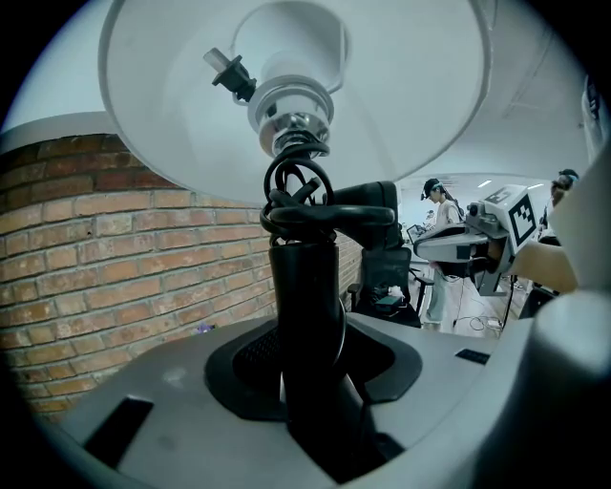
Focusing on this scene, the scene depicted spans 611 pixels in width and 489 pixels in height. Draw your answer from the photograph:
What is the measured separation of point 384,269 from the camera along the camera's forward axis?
51.20 inches

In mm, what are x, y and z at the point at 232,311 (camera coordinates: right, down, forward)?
(-269, 247, 459)

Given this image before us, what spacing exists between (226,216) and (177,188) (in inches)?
7.01

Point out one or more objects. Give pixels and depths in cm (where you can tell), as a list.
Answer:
- black stem [305,296]: 6.2 cm
- bulb socket [291,106]

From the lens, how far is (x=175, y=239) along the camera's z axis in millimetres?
323

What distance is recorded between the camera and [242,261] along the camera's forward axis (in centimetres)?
49.6

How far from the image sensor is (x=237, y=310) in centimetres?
47.3

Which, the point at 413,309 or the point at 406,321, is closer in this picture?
the point at 406,321

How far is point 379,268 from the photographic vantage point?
1329 millimetres

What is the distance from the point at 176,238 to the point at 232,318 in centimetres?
33.2

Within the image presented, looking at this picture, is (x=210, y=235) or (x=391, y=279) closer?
(x=210, y=235)

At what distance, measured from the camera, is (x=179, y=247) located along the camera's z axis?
0.334 meters

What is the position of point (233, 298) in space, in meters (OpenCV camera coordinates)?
(-0.263, 0.197, 0.465)

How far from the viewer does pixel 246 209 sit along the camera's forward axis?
0.504m

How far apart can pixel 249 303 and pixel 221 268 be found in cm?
17.8

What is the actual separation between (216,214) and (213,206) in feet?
0.086

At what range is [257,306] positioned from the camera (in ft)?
1.778

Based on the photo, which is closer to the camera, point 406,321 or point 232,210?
point 232,210
